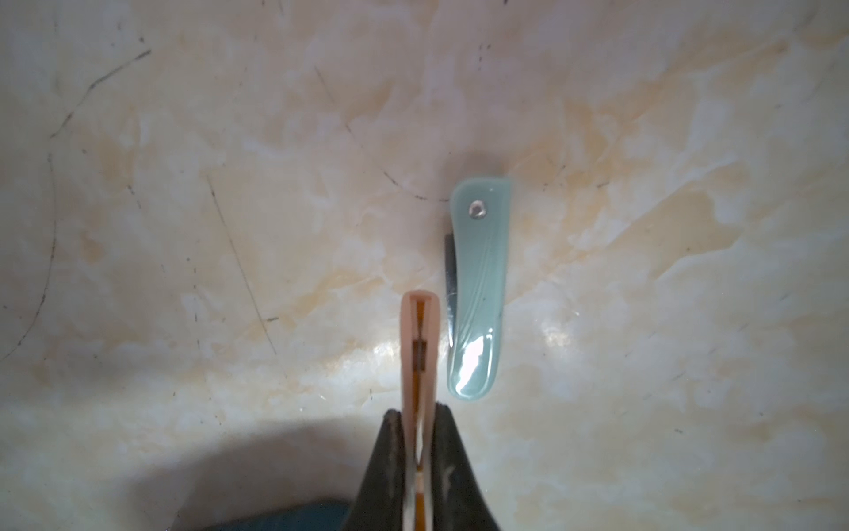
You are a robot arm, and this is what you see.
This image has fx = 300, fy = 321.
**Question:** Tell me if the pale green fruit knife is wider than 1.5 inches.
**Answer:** no

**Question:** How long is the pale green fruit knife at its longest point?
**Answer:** 3.7 inches

